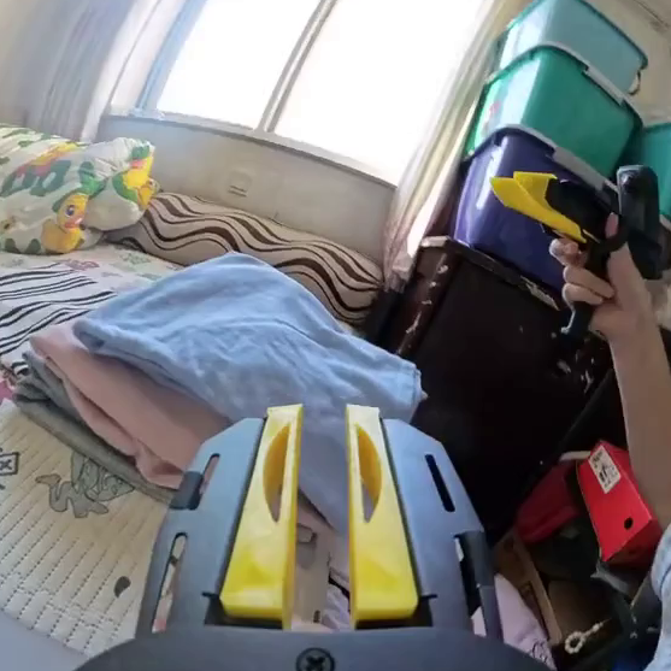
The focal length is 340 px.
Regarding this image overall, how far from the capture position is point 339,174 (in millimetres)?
1501

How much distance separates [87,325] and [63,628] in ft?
0.90

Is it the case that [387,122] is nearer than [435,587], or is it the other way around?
[435,587]

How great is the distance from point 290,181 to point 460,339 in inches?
43.04

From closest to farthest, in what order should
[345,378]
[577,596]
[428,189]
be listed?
[345,378] → [577,596] → [428,189]

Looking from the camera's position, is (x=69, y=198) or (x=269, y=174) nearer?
(x=69, y=198)

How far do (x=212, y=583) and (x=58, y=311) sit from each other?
2.087ft

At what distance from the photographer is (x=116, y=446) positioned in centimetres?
28.8

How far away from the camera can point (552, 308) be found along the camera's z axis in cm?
82.3

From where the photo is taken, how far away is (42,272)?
1.944ft

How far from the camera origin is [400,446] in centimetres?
9.8

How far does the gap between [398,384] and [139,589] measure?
1.208 ft

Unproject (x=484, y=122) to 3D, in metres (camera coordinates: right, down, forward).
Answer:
(0.537, -0.796, 1.065)

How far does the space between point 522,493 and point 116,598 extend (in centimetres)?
107.4

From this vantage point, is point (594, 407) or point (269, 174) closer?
point (594, 407)

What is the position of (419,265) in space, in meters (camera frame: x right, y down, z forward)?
(0.279, -0.237, 1.118)

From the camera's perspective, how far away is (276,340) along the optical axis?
0.38m

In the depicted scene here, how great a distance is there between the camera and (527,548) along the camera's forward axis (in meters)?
0.74

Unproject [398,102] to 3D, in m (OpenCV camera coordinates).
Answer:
(0.318, -1.193, 1.527)

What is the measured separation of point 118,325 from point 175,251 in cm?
100.9

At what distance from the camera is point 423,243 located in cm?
111.8

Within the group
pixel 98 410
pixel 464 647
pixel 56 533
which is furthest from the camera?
pixel 98 410

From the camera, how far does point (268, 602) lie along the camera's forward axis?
5.2 cm
